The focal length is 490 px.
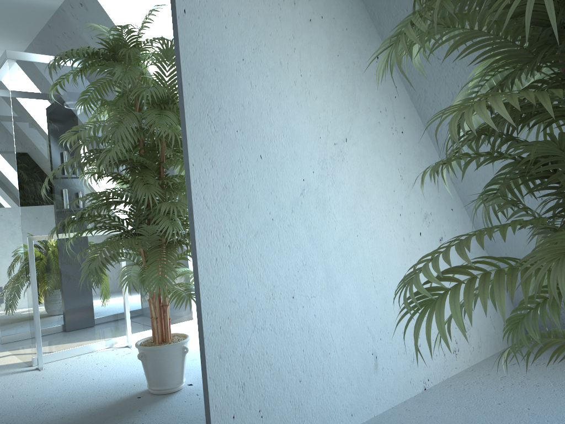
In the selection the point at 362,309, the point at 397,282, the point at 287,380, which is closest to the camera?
the point at 287,380

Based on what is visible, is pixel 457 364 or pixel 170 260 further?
pixel 457 364

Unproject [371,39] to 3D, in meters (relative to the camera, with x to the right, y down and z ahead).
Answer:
(0.39, -0.76, 2.16)

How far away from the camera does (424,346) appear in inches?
90.0

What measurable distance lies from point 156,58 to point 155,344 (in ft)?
2.84

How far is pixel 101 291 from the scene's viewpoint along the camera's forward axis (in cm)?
135

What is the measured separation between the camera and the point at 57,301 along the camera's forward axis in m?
1.28

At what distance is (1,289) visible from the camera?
1199 mm

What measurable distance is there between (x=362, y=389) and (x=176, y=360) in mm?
866

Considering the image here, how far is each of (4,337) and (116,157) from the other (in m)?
0.55

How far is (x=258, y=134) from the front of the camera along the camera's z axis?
1.72 meters

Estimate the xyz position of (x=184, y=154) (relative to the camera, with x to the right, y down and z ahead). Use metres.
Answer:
(-0.31, -0.18, 1.54)

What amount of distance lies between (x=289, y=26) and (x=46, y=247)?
1174 millimetres

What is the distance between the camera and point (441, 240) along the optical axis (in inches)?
95.7

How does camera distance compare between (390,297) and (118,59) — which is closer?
(118,59)

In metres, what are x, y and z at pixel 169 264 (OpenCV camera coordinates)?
(-0.35, 0.16, 1.49)

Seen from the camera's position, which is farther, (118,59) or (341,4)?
(341,4)

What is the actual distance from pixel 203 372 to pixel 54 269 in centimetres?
56

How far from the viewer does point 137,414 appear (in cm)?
140

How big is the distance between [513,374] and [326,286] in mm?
1182

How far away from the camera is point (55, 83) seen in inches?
51.4

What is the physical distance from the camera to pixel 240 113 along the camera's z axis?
168 cm

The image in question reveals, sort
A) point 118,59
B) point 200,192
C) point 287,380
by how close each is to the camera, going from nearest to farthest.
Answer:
point 118,59, point 200,192, point 287,380
